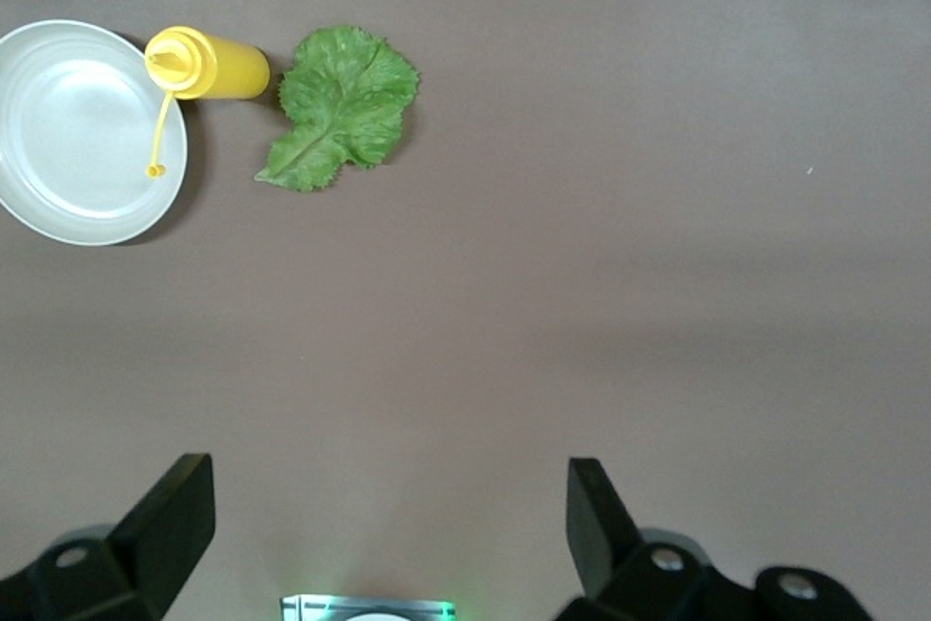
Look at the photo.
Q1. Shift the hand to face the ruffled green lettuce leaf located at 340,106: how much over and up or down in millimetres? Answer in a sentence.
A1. The offset is 69 mm to the left and 144 mm up.

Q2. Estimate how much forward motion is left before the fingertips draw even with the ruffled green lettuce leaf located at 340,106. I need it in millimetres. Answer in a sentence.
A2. It's 386 mm.

